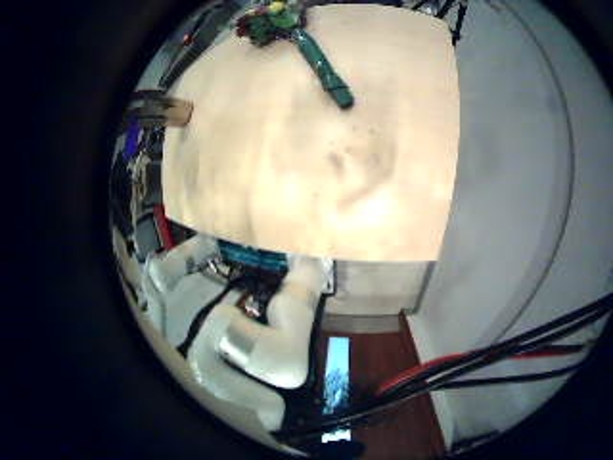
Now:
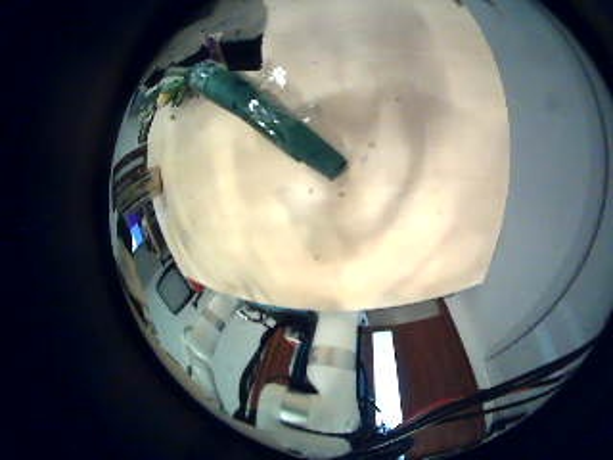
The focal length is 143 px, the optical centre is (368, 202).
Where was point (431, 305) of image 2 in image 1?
[391, 322]
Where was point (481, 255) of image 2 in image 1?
[432, 229]
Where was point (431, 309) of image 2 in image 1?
[391, 325]
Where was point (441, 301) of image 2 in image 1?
[403, 317]
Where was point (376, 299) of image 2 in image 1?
[347, 247]
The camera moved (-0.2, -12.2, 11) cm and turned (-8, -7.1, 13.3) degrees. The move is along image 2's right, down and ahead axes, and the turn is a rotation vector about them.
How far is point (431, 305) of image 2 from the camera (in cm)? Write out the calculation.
In image 1: (391, 322)
Lens distortion: too large to triangulate
Estimated depth ~ 133.7 cm
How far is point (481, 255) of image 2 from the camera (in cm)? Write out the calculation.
In image 1: (432, 229)
Lens distortion: too large to triangulate
Estimated depth ~ 21.4 cm
